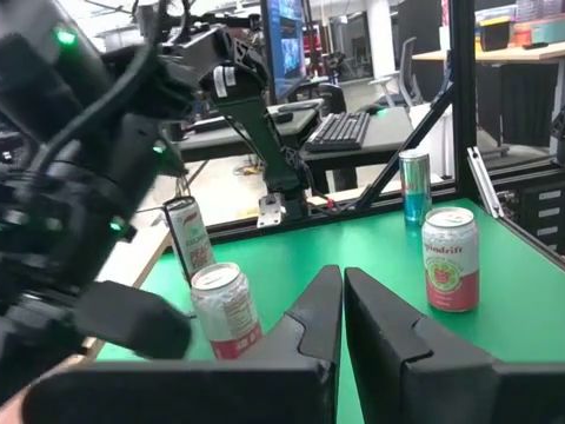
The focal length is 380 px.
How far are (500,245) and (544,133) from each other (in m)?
2.780

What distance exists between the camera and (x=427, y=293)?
0.485 meters

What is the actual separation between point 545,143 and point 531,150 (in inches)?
6.19

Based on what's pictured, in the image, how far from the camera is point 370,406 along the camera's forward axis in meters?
0.077

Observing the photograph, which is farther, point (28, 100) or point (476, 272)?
point (476, 272)

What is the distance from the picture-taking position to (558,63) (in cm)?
213.7

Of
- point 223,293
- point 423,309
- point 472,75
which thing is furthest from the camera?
point 472,75

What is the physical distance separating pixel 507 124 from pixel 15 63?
3546mm

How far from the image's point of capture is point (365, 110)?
1.499m

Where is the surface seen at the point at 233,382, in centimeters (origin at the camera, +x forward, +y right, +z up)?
(3.5, -0.4, -1.5)

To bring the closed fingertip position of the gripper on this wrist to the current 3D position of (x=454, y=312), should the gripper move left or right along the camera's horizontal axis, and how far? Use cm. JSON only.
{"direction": "right", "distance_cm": 20.0}

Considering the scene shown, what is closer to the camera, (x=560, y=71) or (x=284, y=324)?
(x=284, y=324)

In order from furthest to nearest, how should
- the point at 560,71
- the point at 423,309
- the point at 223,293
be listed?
the point at 560,71 → the point at 423,309 → the point at 223,293

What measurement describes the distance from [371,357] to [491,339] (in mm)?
419

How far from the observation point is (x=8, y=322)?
18.7cm

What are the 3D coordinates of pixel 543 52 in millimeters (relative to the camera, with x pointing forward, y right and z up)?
(1889, 1356, 831)

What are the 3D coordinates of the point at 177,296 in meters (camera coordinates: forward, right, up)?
(0.650, -0.176, -0.141)

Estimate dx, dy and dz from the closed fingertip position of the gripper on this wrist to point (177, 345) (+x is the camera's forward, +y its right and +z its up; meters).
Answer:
(0.092, -0.072, -0.049)

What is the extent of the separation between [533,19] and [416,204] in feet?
7.907

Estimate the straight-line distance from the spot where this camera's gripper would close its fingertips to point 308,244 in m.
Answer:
0.621

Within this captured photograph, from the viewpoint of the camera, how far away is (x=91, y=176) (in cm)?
22.9

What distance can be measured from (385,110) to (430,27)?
250.3cm

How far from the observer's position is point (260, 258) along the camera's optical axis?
2.334 feet

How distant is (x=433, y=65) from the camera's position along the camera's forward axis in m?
3.379

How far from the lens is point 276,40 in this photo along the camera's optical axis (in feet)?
3.491

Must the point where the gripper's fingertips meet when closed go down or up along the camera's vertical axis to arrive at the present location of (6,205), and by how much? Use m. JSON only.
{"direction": "up", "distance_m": 0.023}

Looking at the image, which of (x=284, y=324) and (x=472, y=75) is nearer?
(x=284, y=324)
